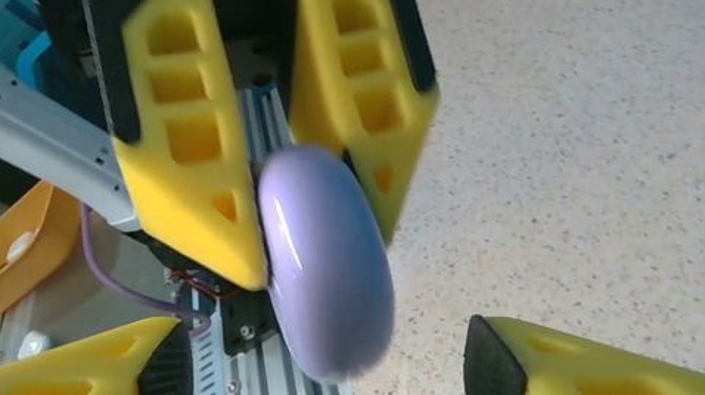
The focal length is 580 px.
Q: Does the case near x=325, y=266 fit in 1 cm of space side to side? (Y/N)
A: N
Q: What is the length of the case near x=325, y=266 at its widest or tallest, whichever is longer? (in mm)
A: I'd put the case near x=325, y=266 at 44 mm.
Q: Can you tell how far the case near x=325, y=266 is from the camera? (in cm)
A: Close to 10.0 cm.
